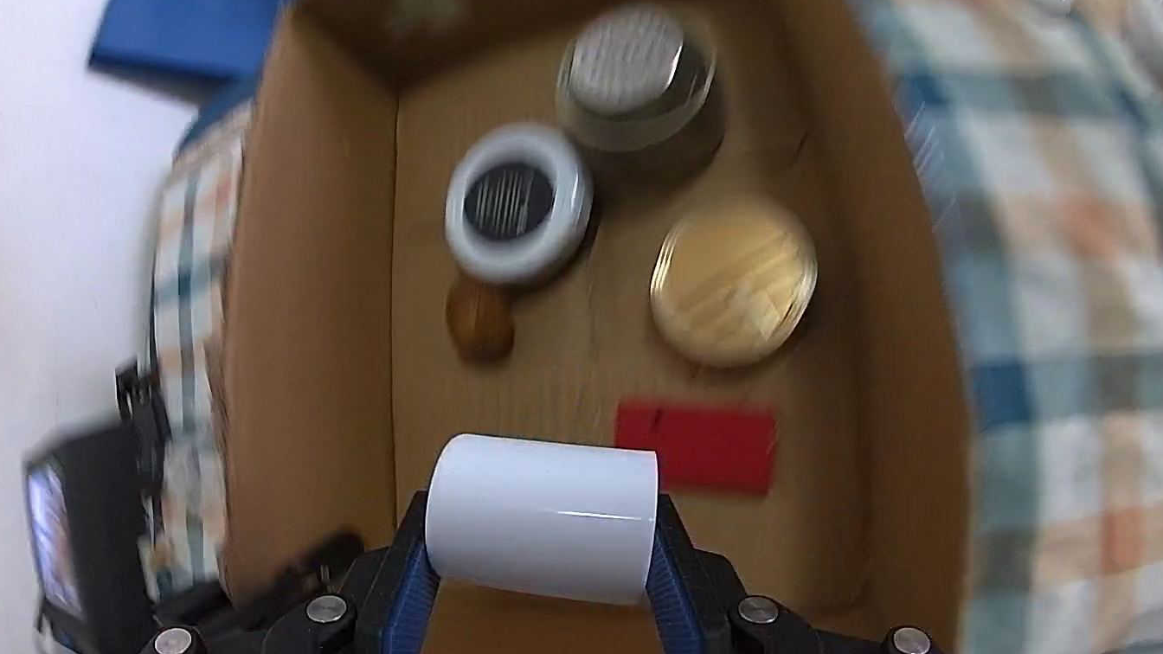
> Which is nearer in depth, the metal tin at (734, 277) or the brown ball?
the metal tin
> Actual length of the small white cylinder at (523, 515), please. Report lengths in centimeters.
4.3 cm
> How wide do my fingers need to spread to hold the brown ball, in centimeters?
3.1 cm
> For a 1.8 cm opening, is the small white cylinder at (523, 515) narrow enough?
no
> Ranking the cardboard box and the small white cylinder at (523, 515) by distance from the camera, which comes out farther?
the cardboard box
